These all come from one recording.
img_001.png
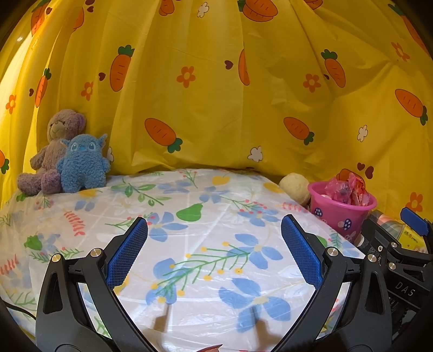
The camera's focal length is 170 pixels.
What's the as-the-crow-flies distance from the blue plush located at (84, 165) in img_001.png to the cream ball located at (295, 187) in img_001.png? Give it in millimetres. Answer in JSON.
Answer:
{"value_mm": 727}
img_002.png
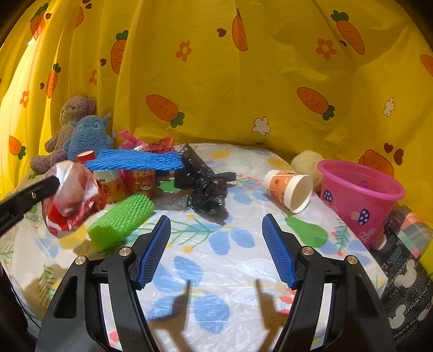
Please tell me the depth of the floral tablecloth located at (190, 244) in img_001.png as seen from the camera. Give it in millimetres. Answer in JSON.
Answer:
{"value_mm": 285}
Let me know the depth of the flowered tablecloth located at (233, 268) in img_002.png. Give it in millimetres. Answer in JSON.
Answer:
{"value_mm": 180}
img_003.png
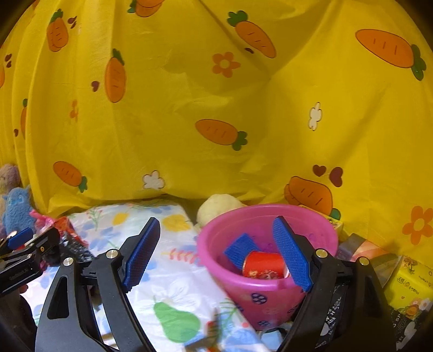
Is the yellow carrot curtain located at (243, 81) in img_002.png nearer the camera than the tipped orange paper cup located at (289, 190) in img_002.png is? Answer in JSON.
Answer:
{"value": false}
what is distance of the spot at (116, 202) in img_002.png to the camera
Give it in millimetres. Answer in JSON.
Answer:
{"value_mm": 265}
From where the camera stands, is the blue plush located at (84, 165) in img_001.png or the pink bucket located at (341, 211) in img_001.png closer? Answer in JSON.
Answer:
{"value": "pink bucket"}
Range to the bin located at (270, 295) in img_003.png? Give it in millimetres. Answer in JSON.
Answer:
{"value_mm": 176}
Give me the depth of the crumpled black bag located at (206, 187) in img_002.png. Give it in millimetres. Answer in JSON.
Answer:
{"value_mm": 297}
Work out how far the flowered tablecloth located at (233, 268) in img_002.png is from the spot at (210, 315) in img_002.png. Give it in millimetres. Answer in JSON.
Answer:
{"value_mm": 68}
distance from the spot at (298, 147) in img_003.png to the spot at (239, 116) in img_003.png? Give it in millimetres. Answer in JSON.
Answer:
{"value_mm": 210}
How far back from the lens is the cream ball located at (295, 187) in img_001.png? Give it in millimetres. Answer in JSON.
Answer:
{"value_mm": 557}
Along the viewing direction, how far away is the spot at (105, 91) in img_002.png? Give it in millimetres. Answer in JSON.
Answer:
{"value_mm": 474}
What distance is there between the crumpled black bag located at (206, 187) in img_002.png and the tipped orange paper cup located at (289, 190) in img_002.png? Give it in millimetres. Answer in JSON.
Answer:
{"value_mm": 146}
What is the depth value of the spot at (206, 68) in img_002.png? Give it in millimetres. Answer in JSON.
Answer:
{"value_mm": 435}
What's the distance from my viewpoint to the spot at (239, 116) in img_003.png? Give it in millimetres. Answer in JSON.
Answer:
{"value_mm": 504}
